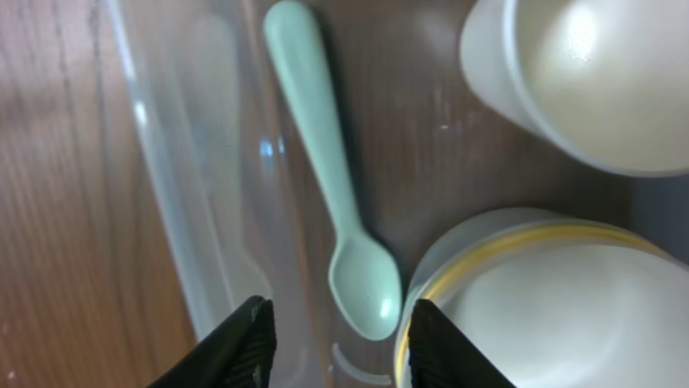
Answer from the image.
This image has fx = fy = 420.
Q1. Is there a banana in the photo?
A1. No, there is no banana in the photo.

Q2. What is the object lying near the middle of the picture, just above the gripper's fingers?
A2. It is a mint-green spoon.

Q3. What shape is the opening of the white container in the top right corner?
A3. Round

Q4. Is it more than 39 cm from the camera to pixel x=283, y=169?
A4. no

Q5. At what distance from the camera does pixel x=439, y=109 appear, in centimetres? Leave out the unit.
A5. 19.4

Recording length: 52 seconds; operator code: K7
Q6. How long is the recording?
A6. The recording is 52 seconds long.

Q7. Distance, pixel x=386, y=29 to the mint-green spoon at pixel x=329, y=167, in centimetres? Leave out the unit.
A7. 6.6

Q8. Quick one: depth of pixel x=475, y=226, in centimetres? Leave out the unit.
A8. 20.0

